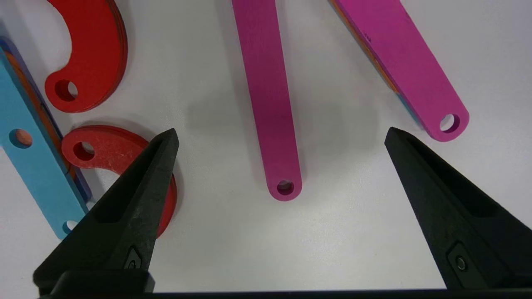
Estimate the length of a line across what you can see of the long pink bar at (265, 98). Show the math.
True span ~ 1.8 cm
Edges: (251, 101), (289, 95)
Span in pixels = sqrt((289 - 251)**2 + (101 - 95)**2) = 38 px
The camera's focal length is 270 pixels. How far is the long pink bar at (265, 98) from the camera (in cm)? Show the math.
Depth = focal length * true span / span in pixels = 270 * 1.8 / 38 = 12.8 cm
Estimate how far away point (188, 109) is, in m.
0.133
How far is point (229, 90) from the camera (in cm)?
13.1
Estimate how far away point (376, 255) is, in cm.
16.7
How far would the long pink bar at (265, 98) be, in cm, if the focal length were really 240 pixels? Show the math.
Depth = focal length * true span / span in pixels = 240 * 1.8 / 38 = 11.4 cm
